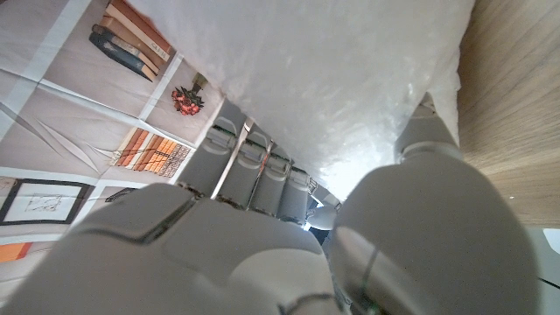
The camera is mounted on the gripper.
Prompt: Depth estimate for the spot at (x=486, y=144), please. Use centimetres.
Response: 20.6

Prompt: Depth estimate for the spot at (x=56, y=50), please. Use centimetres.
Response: 31.9

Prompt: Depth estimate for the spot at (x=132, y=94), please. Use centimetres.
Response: 43.4

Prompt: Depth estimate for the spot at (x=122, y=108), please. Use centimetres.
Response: 43.2

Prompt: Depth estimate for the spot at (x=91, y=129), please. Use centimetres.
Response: 40.5

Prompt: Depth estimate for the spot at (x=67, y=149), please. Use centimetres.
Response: 39.0

